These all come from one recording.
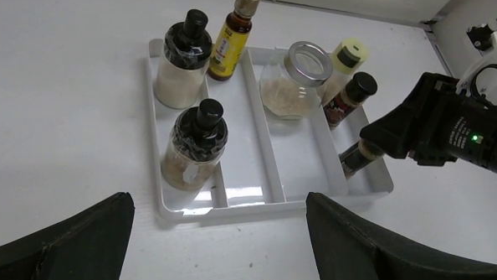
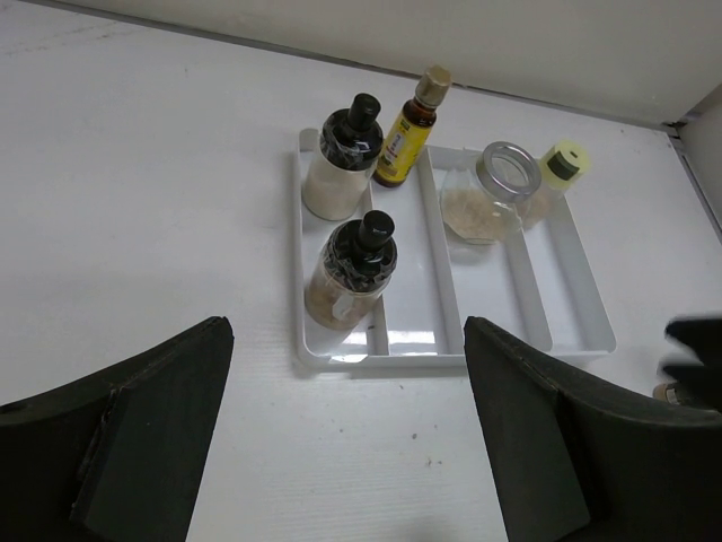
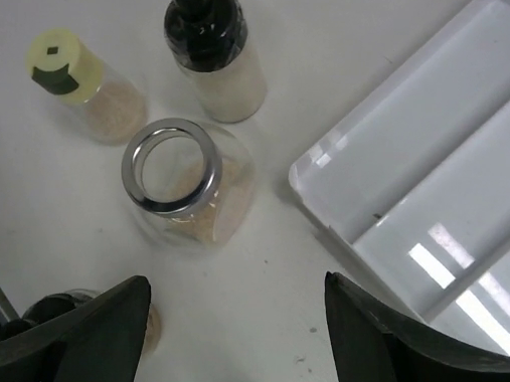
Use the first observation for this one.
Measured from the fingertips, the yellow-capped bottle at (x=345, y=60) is 416mm away.
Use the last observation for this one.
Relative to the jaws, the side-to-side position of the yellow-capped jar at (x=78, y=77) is 124mm left.
